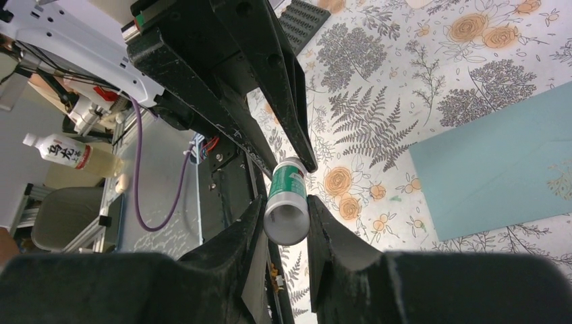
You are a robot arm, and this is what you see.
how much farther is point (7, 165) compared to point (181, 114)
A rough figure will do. 141 cm, approximately.
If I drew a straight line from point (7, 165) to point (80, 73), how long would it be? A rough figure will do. Somewhere around 178 cm.
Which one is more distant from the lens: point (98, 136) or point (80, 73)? Looks like point (98, 136).
